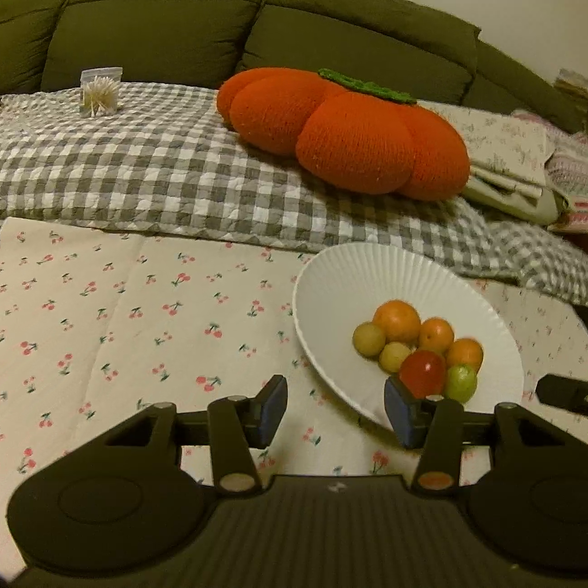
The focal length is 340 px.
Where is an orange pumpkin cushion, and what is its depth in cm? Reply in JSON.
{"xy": [345, 131], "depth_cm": 31.0}
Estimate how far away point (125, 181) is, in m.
0.28
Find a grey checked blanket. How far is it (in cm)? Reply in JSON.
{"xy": [151, 168], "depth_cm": 29.5}
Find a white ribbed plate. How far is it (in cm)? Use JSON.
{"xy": [377, 276], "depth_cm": 32.7}
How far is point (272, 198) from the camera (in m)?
0.34
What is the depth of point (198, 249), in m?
0.31
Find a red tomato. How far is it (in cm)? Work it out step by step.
Location: (423, 372)
Opposite edges: (399, 369), (445, 378)
Span in pixels = sqrt((445 - 399)**2 + (378 - 369)**2) = 47 px
Real span ~ 3.4 cm
Depth = focal length * real span / span in pixels = 340 * 3.4 / 47 = 24.6 cm
